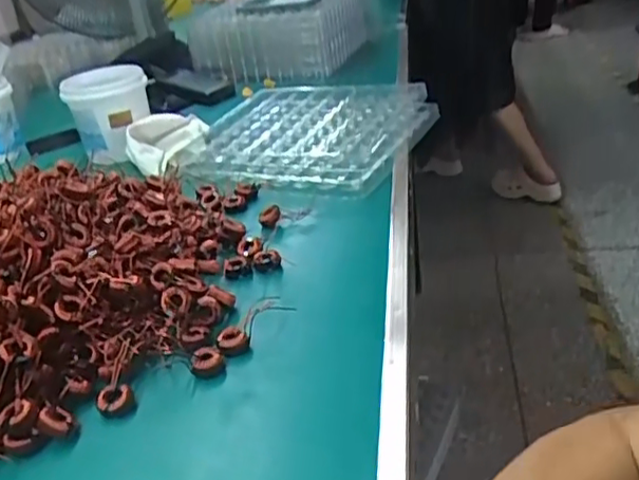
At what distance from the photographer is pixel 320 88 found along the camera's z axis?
1086mm

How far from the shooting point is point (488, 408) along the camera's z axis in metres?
1.394

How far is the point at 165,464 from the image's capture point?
45.6 centimetres

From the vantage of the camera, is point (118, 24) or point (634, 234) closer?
point (118, 24)

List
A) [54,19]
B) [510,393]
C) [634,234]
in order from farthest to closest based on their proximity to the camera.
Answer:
[634,234] > [54,19] > [510,393]

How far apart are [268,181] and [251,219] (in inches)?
3.50

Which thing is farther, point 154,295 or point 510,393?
point 510,393

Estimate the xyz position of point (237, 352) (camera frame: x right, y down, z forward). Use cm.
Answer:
(-6.8, 9.3, 54.6)

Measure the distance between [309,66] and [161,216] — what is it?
0.619m

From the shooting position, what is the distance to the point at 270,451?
45.7 centimetres

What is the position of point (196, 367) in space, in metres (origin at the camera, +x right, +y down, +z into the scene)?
(-0.098, 0.102, 0.529)

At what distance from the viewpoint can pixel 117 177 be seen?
71.4 centimetres

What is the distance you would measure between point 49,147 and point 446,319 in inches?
36.55

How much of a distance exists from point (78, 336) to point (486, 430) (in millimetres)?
976

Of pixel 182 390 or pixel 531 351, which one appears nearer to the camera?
pixel 182 390

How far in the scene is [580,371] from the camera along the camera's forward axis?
4.896ft

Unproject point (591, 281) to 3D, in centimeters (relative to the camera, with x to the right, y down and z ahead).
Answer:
(72.6, 11.1, 175.9)

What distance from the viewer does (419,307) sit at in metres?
1.535

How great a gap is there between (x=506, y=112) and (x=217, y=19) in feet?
4.441

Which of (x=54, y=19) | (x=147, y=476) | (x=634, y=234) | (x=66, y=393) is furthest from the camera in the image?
(x=634, y=234)

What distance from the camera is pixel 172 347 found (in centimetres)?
53.6

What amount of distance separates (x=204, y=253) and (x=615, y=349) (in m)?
1.225

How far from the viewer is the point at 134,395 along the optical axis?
0.517 m
